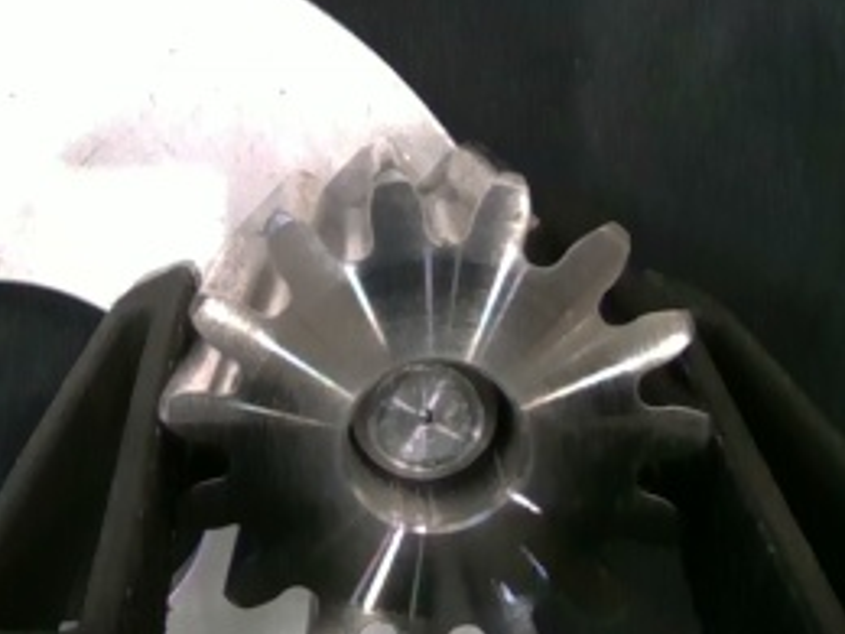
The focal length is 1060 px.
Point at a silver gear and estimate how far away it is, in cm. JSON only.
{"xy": [411, 375], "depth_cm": 9.3}
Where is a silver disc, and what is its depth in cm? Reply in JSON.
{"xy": [99, 82], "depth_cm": 12.0}
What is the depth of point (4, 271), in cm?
12.7
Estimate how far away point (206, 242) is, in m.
0.124
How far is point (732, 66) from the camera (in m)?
0.122
